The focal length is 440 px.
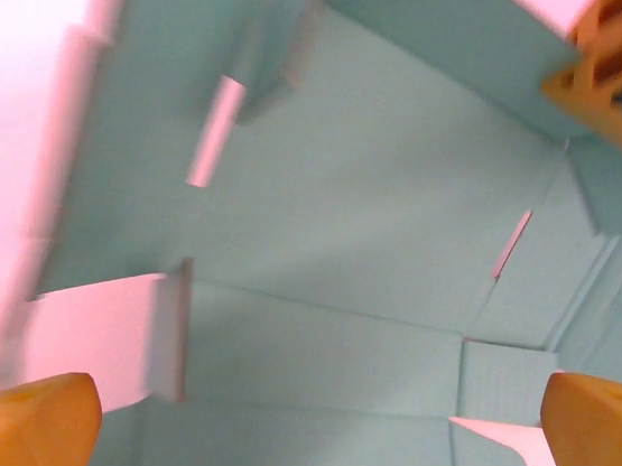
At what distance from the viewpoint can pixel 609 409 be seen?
74mm

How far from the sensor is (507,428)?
0.212m

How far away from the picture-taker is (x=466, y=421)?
0.210 metres

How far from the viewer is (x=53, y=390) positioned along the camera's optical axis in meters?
0.082

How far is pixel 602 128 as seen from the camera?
123 mm

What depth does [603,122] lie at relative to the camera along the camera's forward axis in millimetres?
120

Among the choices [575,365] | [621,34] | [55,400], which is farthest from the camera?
[575,365]

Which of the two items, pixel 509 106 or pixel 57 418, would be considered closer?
pixel 57 418

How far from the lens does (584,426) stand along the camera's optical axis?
0.080 m

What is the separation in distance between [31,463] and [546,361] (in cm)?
23.2

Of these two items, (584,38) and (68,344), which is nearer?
(584,38)

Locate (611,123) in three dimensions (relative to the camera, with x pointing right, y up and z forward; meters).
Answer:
(0.082, 0.030, 0.118)

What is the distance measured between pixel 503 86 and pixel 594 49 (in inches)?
1.85

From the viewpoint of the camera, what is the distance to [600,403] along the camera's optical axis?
0.076m

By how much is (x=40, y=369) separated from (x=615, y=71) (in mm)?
233

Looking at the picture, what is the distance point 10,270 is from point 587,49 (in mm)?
239

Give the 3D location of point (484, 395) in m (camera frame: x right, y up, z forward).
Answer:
(0.086, -0.081, 0.215)
